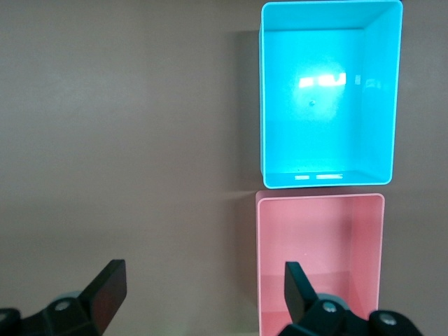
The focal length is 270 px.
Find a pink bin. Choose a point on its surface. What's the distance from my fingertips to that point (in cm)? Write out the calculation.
Where the fingertips would meet: pixel (207, 267), depth ~ 16.4 cm
Pink bin: pixel (327, 232), depth ~ 61.4 cm
Forward = object depth - fingertip depth = 61.4 - 16.4 = 45.0 cm
Right of the fingertips ~ 24.2 cm
Down from the fingertips ~ 8.5 cm
Total distance = sqrt(forward**2 + right**2 + down**2) = sqrt(45.0**2 + 24.2**2 + 8.5**2) = 51.8 cm
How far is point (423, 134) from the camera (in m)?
0.582
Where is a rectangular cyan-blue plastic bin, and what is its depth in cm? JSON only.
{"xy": [330, 52], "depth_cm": 55.9}
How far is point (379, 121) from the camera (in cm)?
52.2
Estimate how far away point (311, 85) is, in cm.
56.9
